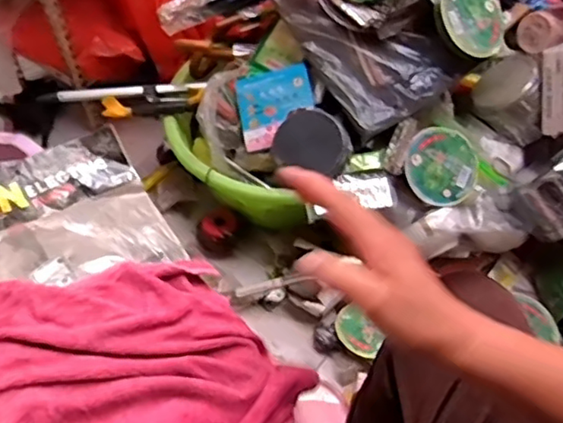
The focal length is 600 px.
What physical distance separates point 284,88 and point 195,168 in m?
0.216

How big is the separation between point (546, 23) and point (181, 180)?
757 mm

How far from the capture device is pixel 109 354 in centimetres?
43.4

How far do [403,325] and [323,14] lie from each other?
78.1cm

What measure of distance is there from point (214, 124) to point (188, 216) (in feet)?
0.757

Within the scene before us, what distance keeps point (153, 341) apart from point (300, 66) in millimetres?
729

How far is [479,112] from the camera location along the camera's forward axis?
3.675 feet

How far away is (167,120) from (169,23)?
0.583ft

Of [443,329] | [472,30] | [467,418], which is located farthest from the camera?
[472,30]

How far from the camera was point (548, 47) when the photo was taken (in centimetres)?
107.1

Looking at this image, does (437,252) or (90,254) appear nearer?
(90,254)

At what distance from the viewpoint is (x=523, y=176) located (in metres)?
1.122

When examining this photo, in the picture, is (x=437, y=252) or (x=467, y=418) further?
(x=437, y=252)

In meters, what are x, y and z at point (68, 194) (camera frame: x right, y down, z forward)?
(-0.196, -0.016, 0.549)

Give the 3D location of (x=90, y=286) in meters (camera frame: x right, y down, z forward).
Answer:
(-0.152, 0.059, 0.472)

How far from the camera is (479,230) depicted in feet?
3.392

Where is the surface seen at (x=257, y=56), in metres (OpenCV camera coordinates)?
(-0.046, -0.298, 1.155)

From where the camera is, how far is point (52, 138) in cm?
144.3

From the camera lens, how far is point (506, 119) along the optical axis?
108.8 centimetres

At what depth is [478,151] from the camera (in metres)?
1.082

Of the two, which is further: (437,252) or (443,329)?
(437,252)

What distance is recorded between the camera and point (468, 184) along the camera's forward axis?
1.060 m

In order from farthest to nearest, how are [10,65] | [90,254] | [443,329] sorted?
[10,65] → [90,254] → [443,329]
